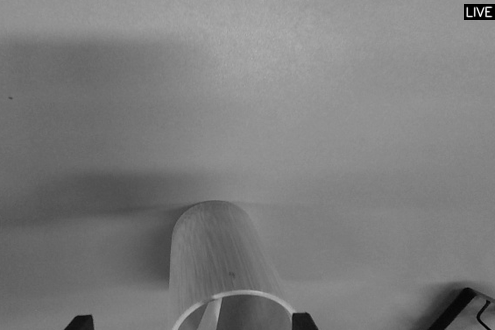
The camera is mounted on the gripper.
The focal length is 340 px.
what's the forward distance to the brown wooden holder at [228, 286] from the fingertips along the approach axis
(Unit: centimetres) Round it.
3

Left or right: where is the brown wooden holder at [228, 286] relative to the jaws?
right

